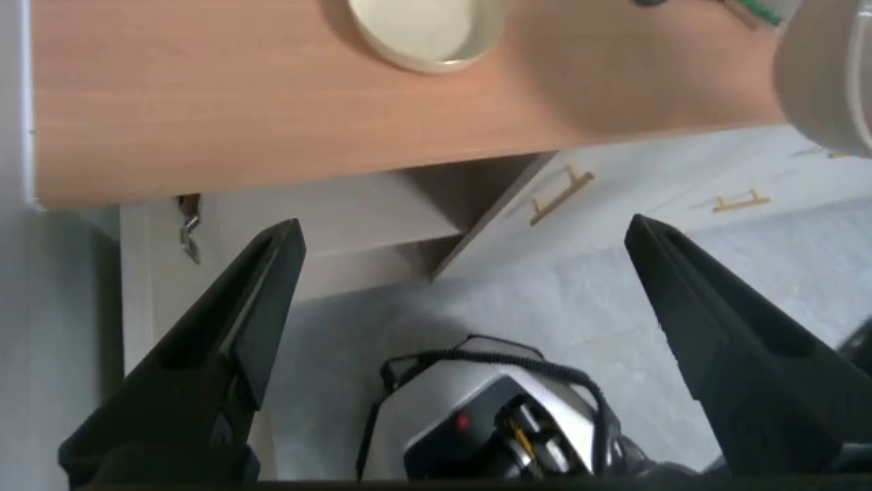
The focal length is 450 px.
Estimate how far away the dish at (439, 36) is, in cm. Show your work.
Actual span: about 11.7 cm
Edge pixels: (363, 36), (497, 36)
Span in the image = 497 - 363 = 134 px
Distance = focal length * actual span / span in the image = 450 * 11.7 / 134 = 39.3 cm
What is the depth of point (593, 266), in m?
1.330
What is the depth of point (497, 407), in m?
0.895
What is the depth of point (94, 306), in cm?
35.2
